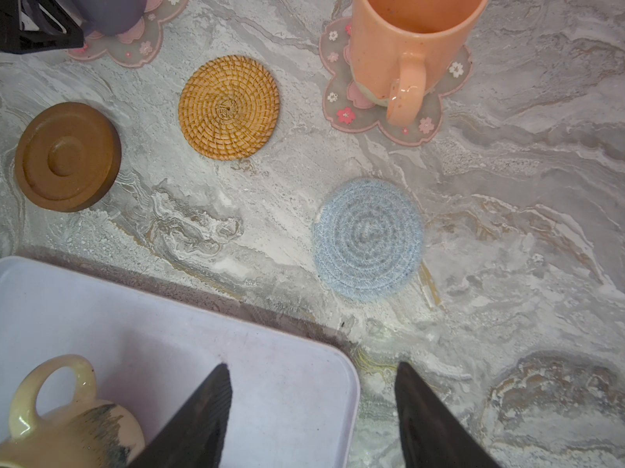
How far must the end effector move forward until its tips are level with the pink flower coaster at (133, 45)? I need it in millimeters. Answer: Looks like 286 millimeters.
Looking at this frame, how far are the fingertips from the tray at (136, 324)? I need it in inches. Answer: The fingertips are 9.3 inches from the tray at (136, 324).
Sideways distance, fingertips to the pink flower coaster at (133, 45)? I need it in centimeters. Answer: About 20.0 centimeters left, I think.
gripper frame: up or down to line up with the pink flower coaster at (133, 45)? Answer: For pointing at the pink flower coaster at (133, 45), the required vertical shift in the gripper's frame is up.
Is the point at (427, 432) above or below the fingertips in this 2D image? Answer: The point at (427, 432) appears below the fingertips in the 2D image.
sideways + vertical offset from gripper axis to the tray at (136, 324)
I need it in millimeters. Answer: Aligning the claw with the tray at (136, 324) in the tool frame takes 169 millimeters left and 104 millimeters down.
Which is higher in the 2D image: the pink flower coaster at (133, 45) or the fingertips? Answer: In the 2D image, the pink flower coaster at (133, 45) appears higher than the fingertips.
